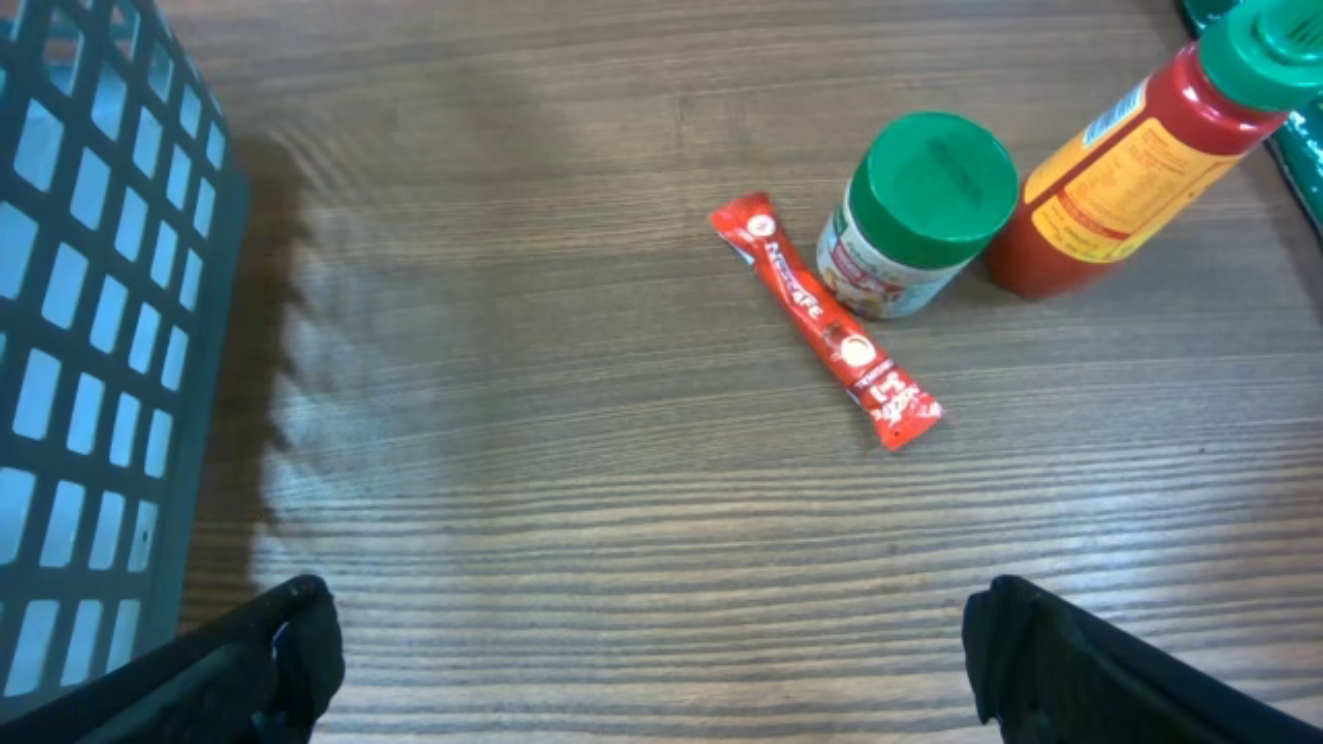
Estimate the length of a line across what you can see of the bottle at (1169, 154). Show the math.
True size ≈ 4.8 cm
Endpoints: (1122, 97), (1200, 191)
Apparent size = √((1200 − 1122)² + (191 − 97)²) = 122 px
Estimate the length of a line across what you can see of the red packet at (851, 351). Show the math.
True size ≈ 15.3 cm
Endpoints: (730, 205), (918, 432)
Apparent size = √((918 − 730)² + (432 − 205)²) = 295 px
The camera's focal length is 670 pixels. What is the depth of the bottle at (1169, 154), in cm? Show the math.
Distance from the camera = focal length × true size / apparent size = 670 × 4.8 / 122 = 26.4 cm
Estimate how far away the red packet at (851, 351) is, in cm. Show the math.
Distance from the camera = focal length × true size / apparent size = 670 × 15.3 / 295 = 34.7 cm
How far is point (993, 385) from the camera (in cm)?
34.3
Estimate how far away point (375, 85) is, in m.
0.390
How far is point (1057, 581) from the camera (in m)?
0.313
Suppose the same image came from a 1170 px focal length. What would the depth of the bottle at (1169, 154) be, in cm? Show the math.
Distance from the camera = focal length × true size / apparent size = 1170 × 4.8 / 122 = 46.0 cm
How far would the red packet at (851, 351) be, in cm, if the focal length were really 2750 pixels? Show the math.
Distance from the camera = focal length × true size / apparent size = 2750 × 15.3 / 295 = 142.6 cm
